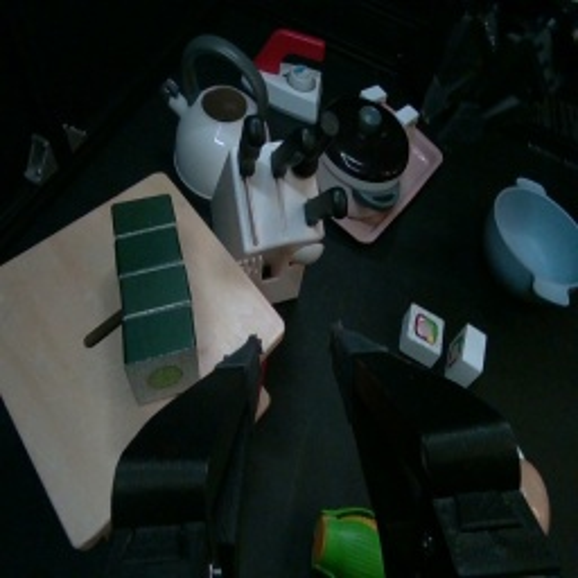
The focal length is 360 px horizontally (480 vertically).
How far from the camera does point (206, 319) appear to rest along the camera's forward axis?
0.274 m

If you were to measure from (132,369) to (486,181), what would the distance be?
56.9 cm

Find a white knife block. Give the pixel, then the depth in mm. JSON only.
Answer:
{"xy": [276, 208], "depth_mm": 311}

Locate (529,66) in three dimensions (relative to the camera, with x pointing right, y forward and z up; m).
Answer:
(0.184, 0.270, 0.130)

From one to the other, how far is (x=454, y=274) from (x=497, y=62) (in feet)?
0.771

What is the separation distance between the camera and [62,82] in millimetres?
434

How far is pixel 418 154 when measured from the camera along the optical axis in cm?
56.4

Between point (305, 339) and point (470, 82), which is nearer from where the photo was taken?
point (470, 82)

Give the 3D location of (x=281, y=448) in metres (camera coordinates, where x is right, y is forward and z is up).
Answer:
(-0.009, 0.341, -0.113)

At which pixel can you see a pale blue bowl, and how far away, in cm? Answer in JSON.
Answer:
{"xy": [538, 235], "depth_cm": 50.0}

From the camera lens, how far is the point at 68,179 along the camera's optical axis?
1.457 feet

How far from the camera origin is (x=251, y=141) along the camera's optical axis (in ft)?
0.893

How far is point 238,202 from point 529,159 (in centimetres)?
56.7

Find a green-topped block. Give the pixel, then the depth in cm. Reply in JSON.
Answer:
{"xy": [159, 294], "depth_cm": 24.0}

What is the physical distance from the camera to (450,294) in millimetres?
455

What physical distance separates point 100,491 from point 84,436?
3.0cm

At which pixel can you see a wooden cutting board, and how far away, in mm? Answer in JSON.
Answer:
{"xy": [68, 339], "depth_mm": 254}

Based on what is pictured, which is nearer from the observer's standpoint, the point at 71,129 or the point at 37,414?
the point at 37,414

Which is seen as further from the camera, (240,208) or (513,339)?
(513,339)

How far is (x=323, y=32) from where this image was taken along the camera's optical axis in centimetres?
69.8

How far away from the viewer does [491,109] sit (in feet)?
0.954
